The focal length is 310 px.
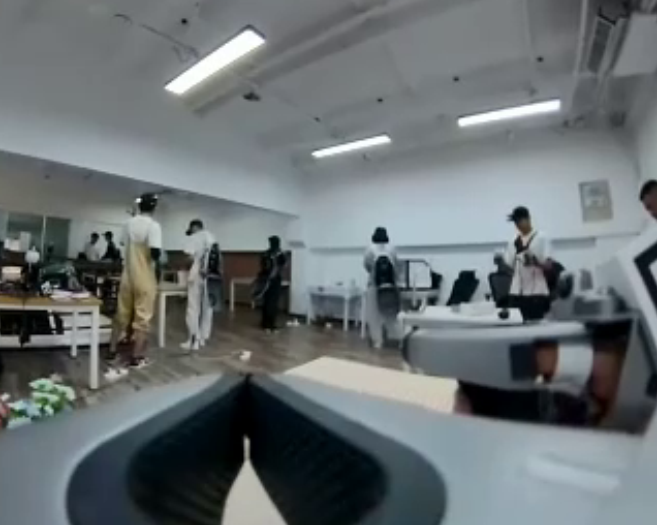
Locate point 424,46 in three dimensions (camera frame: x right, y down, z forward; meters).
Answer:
(1.169, -2.266, 2.983)

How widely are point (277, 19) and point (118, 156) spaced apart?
2.434m

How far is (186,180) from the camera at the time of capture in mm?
3890

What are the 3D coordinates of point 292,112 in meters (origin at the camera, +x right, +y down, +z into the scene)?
(-0.454, -2.195, 4.242)

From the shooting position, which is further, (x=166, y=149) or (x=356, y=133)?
(x=356, y=133)

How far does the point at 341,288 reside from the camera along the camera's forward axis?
17.646ft

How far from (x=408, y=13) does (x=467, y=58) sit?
1103mm

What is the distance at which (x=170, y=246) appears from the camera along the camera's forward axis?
18.124ft

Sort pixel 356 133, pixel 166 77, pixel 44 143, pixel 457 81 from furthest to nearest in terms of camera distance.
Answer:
pixel 356 133 > pixel 457 81 > pixel 166 77 > pixel 44 143

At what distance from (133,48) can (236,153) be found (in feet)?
7.594

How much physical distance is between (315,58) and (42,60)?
313.3 centimetres

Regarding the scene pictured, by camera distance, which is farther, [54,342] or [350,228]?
[350,228]

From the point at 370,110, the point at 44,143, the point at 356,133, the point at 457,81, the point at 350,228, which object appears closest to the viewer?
the point at 44,143

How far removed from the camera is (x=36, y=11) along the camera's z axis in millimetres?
1565

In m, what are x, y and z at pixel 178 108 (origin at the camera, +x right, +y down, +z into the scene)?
(-2.026, -2.174, 3.659)

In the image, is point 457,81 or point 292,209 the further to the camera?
point 292,209

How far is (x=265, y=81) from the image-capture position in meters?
3.316

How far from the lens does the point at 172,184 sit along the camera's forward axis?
3690 millimetres

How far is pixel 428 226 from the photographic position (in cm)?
518.6

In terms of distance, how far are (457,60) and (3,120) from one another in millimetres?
5068

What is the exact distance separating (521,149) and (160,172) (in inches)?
207.49

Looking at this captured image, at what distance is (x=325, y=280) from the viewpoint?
5834mm

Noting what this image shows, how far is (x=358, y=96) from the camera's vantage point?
153.32 inches
